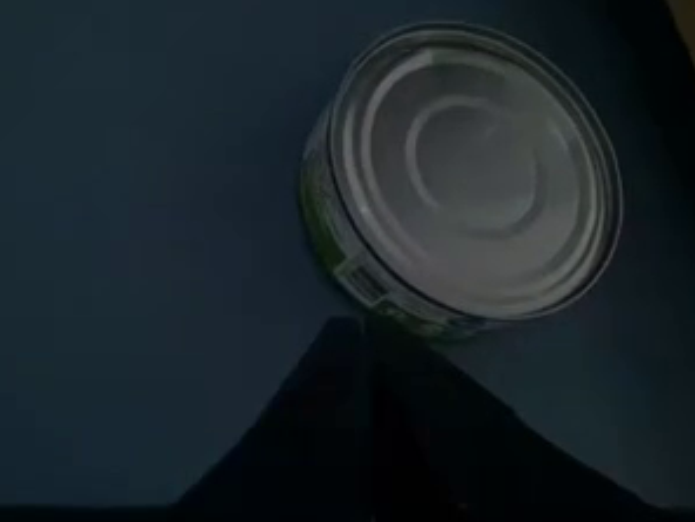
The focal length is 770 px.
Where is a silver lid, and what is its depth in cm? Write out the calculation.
Pixel: (475, 165)
Edge pixels: (362, 58), (587, 284)
Apparent span = sqrt((587 - 362)^2 + (284 - 58)^2) = 319 px
True span ≈ 8.3 cm
Depth = focal length * true span / apparent span = 770 * 8.3 / 319 = 20.0 cm
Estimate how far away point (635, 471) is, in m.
0.218
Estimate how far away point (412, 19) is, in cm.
25.4
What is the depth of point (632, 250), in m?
0.247
